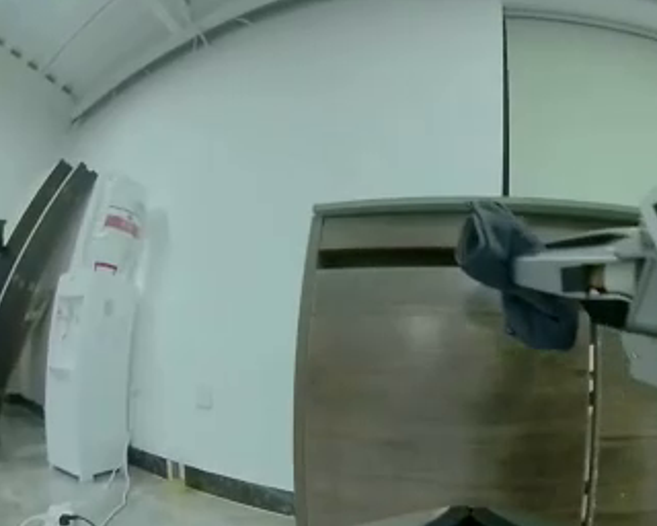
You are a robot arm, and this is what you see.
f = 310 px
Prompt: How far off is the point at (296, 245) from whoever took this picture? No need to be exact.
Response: roughly 115 centimetres

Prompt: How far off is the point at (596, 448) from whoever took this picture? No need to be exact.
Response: roughly 20 centimetres

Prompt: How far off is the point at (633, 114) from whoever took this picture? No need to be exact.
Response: roughly 95 centimetres

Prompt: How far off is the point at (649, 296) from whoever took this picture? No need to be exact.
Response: roughly 11 centimetres

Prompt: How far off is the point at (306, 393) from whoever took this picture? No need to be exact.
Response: roughly 39 centimetres

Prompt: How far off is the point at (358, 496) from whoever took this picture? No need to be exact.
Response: roughly 31 centimetres

